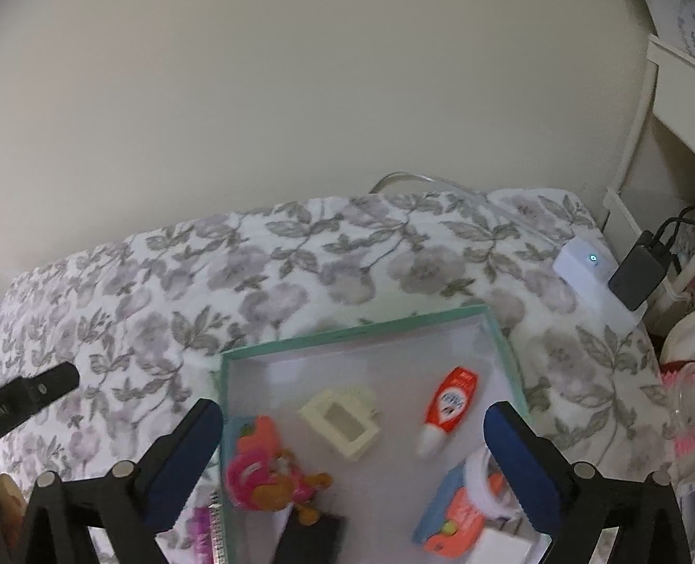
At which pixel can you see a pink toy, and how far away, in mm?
(261, 477), 148 mm

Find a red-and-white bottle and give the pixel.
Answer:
(451, 402)

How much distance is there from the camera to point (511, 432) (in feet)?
0.26

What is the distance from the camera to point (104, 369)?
295 millimetres

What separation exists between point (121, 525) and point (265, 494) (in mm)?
123

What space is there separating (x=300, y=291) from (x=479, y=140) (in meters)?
0.30

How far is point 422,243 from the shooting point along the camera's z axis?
335mm

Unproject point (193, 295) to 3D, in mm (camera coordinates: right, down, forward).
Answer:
(-179, 14, 339)

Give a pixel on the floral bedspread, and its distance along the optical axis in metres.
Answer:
(252, 275), 0.341 metres

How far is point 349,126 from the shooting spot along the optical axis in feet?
1.19

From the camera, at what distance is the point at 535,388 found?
0.23 m

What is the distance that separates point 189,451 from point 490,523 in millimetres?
200

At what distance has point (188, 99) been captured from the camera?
32.1 centimetres

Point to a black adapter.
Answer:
[637, 275]

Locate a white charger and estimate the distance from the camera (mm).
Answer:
(494, 557), 131 mm

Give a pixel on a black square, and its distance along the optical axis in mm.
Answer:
[311, 539], 157 mm

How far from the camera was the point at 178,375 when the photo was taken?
279 mm

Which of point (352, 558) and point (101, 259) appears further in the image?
point (101, 259)

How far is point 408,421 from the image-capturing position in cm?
22.5

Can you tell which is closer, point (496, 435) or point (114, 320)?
point (496, 435)

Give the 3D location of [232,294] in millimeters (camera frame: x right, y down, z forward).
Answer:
(-124, 13, 329)

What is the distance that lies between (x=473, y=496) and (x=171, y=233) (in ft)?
1.58
